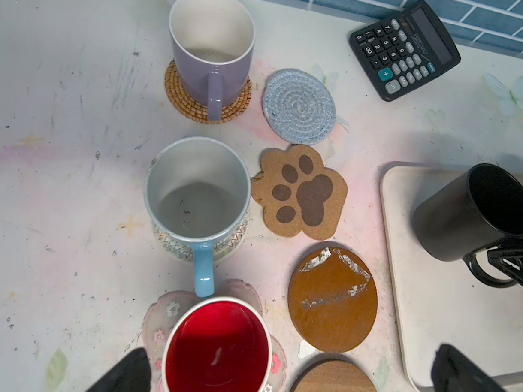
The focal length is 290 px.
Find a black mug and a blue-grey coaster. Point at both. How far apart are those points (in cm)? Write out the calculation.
Black mug: at (473, 211), depth ≈ 30.2 cm
Blue-grey coaster: at (299, 107), depth ≈ 40.0 cm
Offset in the image plane ≈ 22.0 cm
Depth offset = 40.0 − 30.2 = 9.8 cm
Distance = √(offset in the image plane² + depth offset²) = √(22.0² + 9.8²) = 24.1 cm
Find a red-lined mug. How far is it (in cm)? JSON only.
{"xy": [216, 358], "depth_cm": 29.1}
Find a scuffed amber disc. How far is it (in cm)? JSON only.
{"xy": [332, 300], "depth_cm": 33.6}
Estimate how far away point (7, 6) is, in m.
0.339
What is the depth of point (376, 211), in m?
0.397
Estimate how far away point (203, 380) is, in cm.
28.0
